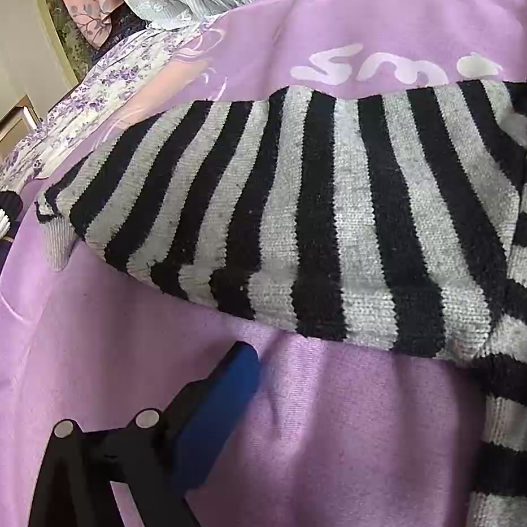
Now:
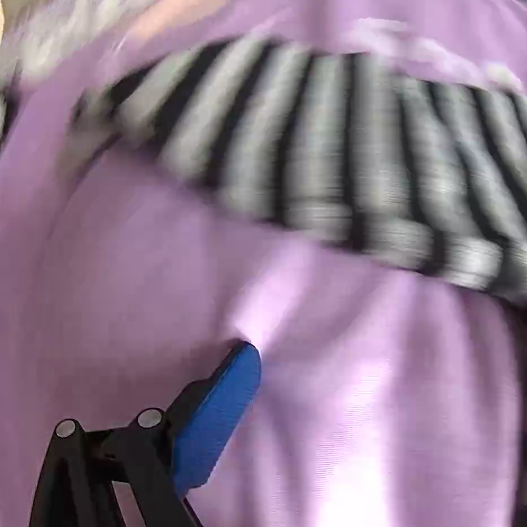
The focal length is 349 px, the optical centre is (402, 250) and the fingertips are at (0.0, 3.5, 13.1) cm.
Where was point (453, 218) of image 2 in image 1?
[367, 261]
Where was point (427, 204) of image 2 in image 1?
[337, 247]
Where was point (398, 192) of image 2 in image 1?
[304, 239]
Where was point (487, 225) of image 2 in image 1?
[415, 264]
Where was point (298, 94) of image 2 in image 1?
[218, 149]
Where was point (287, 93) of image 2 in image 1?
[208, 151]
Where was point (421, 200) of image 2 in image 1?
[332, 243]
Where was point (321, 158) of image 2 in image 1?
[233, 214]
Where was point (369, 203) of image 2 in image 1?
[272, 258]
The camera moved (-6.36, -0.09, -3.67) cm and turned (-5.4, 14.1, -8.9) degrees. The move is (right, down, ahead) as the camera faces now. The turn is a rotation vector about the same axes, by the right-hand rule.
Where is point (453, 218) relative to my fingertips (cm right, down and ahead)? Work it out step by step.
Same point in image 1: (367, 261)
Lens distortion: small
Corrected for the turn = (367, 261) rotated by (5.4, -14.1, 8.9) degrees = (278, 215)
Parallax in x = 278 − 453 = -175 px
Pixels from centre = 278 − 402 = -124 px
Depth = (focal length × move right − pixels from centre × move ahead) / parallax = (349 × (-6.36) − (-124) × (-3.67)) / (-175) = (-2219.64 − 455.08) / (-175) = -2674.72 / (-175) = 15.3 cm
Right of the camera = (x − centre x) × depth / focal length = (453 − 402) × 15.3 / 349 = 2.2 cm
Down from the camera = (y − centre y) × depth / focal length = (218 − 250) × 15.3 / 349 = -1.4 cm
From the fingertips = (right, down, depth) − fingertips = (2.2, -1.4, 15.3) − (0.0, 3.5, 13.1) = (2.2, -4.9, 2.2) cm
Between the fingers? no
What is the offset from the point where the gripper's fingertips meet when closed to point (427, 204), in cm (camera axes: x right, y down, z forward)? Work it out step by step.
Same point in image 1: (337, 247)
Lens distortion: small
Corrected for the turn = (337, 247) rotated by (5.4, -14.1, 8.9) degrees = (245, 194)
Parallax in x = 245 − 427 = -182 px
Pixels from centre = 245 − 402 = -157 px
Depth = (focal length × move right − pixels from centre × move ahead) / parallax = (349 × (-6.36) − (-157) × (-3.67)) / (-182) = (-2219.64 − 576.19) / (-182) = -2795.83 / (-182) = 15.4 cm
Right of the camera = (x − centre x) × depth / focal length = (427 − 402) × 15.4 / 349 = 1.1 cm
Down from the camera = (y − centre y) × depth / focal length = (204 − 250) × 15.4 / 349 = -2.0 cm
From the fingertips = (right, down, depth) − fingertips = (1.1, -2.0, 15.4) − (0.0, 3.5, 13.1) = (1.1, -5.5, 2.3) cm
Between the fingers? no
